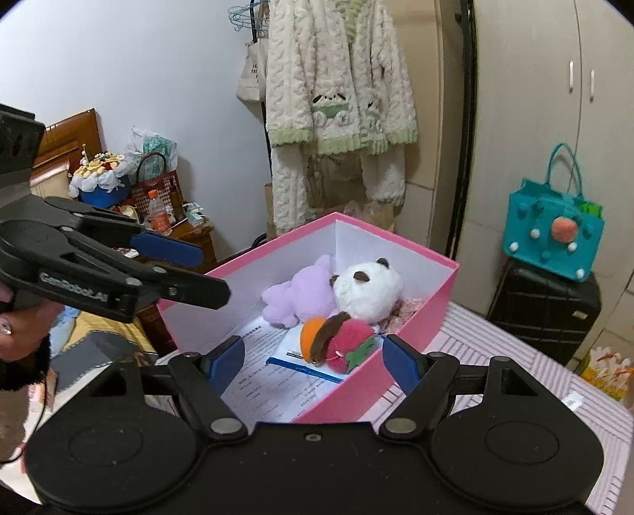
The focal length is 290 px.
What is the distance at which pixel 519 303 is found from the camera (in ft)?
2.36

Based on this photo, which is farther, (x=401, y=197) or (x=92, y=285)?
(x=401, y=197)

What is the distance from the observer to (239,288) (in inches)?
14.47

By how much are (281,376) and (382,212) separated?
3.070 ft

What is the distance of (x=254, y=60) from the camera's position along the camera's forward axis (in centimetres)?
103.6

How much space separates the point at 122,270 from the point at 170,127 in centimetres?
127.9

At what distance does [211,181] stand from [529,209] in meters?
1.32

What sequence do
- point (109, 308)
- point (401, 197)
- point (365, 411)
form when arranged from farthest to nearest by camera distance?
point (401, 197), point (365, 411), point (109, 308)

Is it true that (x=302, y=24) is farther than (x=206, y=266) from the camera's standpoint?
No

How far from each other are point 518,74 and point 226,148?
4.194ft

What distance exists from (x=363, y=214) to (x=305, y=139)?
0.45 metres

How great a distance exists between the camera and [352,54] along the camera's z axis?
29.63 inches

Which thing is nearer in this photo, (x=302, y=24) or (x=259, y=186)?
(x=302, y=24)

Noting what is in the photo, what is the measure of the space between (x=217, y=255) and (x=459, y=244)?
1.20m

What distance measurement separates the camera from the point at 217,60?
1.04 m

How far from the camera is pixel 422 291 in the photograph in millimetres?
368

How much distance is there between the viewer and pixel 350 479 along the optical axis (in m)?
0.04

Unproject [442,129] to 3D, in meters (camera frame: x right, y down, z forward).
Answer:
(0.503, -0.557, 0.958)

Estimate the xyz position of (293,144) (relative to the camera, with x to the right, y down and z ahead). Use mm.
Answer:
(-56, -402, 853)

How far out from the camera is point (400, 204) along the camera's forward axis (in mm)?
1237

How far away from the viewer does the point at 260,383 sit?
1.074 feet

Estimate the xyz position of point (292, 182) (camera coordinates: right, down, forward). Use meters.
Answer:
(-0.063, -0.299, 0.923)

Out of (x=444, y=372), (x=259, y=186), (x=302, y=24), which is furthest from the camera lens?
(x=259, y=186)
